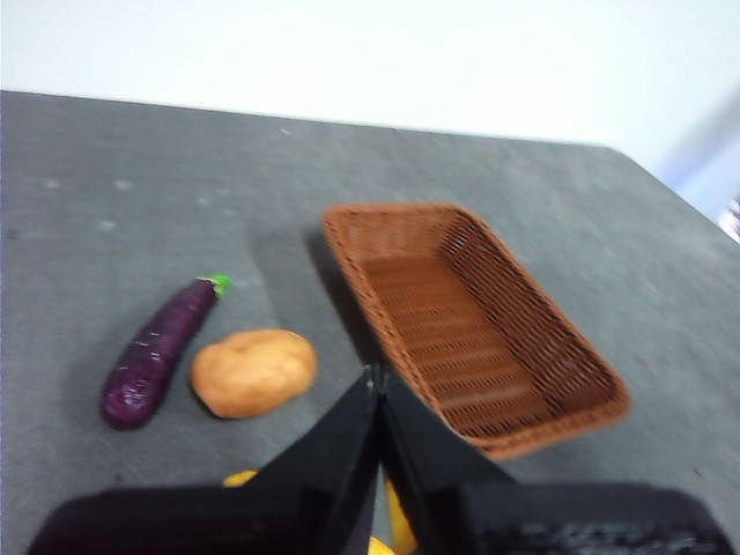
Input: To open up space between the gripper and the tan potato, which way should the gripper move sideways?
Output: Right.
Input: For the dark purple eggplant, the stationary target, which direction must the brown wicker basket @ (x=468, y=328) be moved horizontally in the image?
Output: Left.
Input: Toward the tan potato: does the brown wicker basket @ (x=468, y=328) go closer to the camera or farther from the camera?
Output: Closer.
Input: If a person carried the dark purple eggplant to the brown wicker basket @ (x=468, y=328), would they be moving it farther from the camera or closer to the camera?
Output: Farther.
